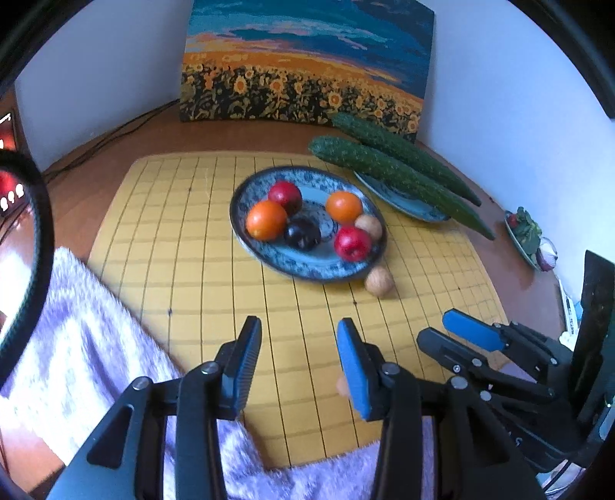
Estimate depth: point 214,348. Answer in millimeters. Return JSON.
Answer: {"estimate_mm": 142}
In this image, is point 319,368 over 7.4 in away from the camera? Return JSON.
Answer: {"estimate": false}
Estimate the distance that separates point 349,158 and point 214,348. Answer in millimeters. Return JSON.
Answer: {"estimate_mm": 229}
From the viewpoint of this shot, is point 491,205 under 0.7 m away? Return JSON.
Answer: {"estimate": true}
